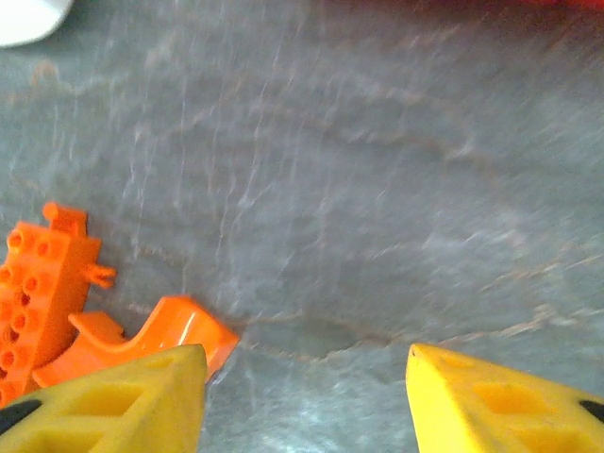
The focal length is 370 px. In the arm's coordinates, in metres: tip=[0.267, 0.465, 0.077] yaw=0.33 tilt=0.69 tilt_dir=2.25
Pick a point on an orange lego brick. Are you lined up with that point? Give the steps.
Orange lego brick: pixel (49, 269)
Where the gripper would land if lowered vertically: (345, 336)
Error right in the image ≈ -0.127 m
Error up in the image ≈ 0.028 m
Image right, in the arm's axes = (cos(yaw), sin(yaw)) = (cos(0.33), sin(0.33)) = (0.946, 0.324)
Image up, in the arm's axes = (-sin(yaw), cos(yaw)) = (-0.324, 0.946)
Move = error right × image right + error up × image up = -0.127 × (0.946, 0.324) + 0.028 × (-0.324, 0.946) = (-0.129, -0.015) m
Goal = tip + move = (0.267, 0.465) + (-0.129, -0.015) = (0.138, 0.450) m
Distance to move = √((-0.129)² + (-0.015)²) = 0.130 m
Lined up (within 0.02 m)? 0.130 ≥ 0.02, so no
